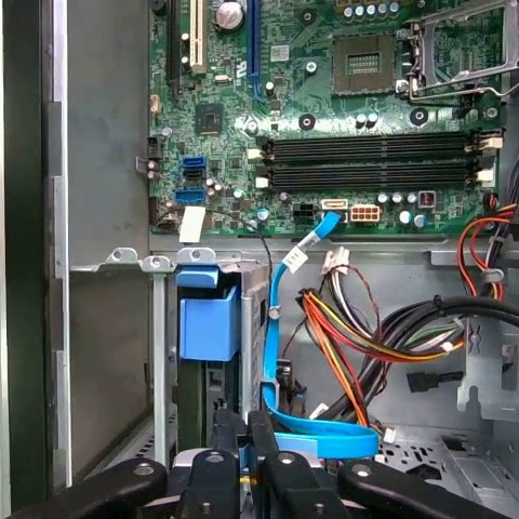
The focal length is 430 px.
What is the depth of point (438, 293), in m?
0.298
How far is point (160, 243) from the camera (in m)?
0.339
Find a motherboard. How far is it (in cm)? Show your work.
Position in the image: (296, 108)
Edges: (150, 118), (502, 118)
Span in pixels = 502 − 150 = 352 px
True span ≈ 24.2 cm
Distance from the camera = focal length × true span / span in pixels = 430 × 24.2 / 352 = 29.6 cm
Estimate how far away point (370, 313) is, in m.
0.306
